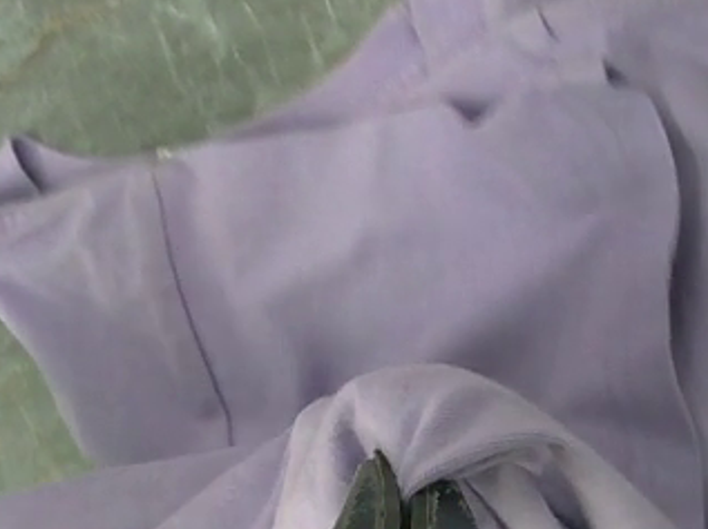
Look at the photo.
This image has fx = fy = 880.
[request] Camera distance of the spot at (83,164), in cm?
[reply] 33.8cm
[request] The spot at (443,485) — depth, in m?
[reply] 0.128m
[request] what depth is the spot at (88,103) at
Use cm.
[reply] 33.7cm
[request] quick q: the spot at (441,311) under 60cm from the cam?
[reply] yes
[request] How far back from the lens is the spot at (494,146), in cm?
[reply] 24.4cm
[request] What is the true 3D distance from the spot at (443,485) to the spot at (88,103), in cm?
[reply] 25.3cm
